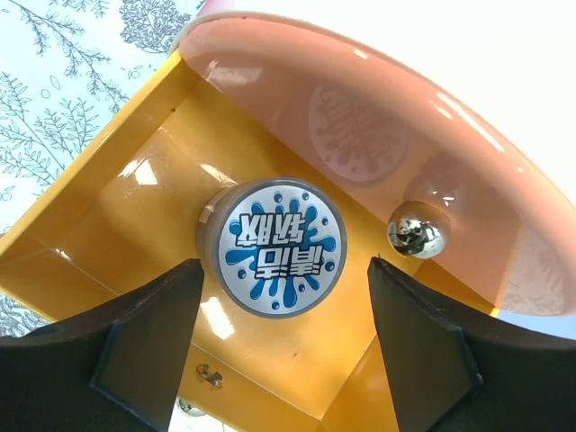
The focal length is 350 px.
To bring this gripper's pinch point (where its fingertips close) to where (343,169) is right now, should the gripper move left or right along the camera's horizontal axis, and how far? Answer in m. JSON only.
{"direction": "right", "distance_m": 0.024}

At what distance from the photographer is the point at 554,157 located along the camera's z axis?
0.312 feet

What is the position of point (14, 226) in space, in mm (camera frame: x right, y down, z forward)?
(-95, 2, 122)

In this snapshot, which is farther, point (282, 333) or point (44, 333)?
point (282, 333)

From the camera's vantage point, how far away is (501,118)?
0.300 ft

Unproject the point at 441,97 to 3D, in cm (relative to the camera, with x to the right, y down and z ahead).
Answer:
(3.9, -3.1, 8.9)

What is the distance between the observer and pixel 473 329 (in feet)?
0.242

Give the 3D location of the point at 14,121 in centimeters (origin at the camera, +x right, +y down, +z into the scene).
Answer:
(-20.3, -7.3, 26.0)

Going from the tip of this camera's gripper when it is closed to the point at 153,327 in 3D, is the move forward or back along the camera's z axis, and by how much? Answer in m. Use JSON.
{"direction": "back", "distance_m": 0.053}

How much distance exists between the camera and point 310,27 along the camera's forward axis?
95mm

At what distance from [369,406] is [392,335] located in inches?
5.36

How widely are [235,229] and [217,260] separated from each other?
0.049ft

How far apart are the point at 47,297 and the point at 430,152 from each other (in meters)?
0.147

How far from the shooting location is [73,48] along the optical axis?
0.270m

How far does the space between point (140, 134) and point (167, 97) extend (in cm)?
2.4

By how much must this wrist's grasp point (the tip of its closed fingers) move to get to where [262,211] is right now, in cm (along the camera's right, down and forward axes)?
(-1.0, -2.3, 0.7)

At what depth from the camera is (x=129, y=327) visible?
82 millimetres

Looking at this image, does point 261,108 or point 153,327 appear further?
point 261,108

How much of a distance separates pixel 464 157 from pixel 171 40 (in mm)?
281

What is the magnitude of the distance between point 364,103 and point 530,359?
0.073 metres

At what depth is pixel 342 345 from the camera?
0.251 meters

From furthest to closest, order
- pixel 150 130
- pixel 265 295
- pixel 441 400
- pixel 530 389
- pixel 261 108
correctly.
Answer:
1. pixel 150 130
2. pixel 265 295
3. pixel 261 108
4. pixel 441 400
5. pixel 530 389

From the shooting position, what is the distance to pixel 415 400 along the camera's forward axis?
0.096 metres

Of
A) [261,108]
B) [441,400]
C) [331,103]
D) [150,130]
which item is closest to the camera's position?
[441,400]

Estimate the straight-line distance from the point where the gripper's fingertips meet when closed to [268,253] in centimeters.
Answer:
1.2

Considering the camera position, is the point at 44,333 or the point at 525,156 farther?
the point at 525,156

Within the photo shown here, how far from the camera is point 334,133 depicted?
12.3 cm
